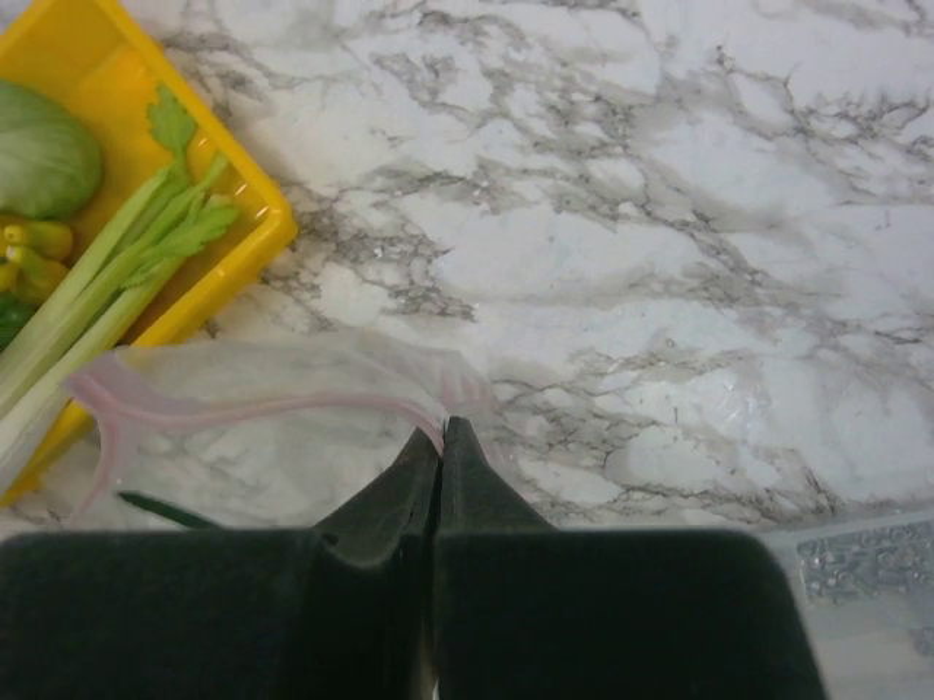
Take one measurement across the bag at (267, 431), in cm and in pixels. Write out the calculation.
Physical size ≈ 31.9 cm
Endpoints: (101, 443), (494, 416)
Apparent size = √((494 − 101)² + (443 − 416)²) = 394 px
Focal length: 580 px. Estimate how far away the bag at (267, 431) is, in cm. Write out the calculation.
Depth = focal length × physical size ÷ apparent size = 580 × 31.9 ÷ 394 = 47.0 cm
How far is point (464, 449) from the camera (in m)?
0.12
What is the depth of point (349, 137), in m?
0.44
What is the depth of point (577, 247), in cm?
42.2
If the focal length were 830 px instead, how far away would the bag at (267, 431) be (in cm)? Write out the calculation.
Depth = focal length × physical size ÷ apparent size = 830 × 31.9 ÷ 394 = 67.2 cm
